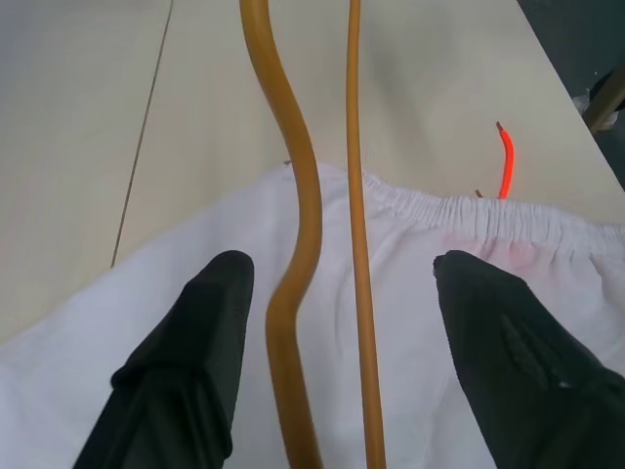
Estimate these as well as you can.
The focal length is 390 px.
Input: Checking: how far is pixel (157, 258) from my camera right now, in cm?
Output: 25.8 centimeters
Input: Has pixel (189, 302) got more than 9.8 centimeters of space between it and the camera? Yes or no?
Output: no
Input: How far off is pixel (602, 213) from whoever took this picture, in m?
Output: 0.276 meters
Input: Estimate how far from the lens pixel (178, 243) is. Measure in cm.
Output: 26.5 centimeters
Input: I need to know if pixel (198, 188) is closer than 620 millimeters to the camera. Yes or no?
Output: yes
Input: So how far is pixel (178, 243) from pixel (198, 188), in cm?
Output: 5.9 centimeters
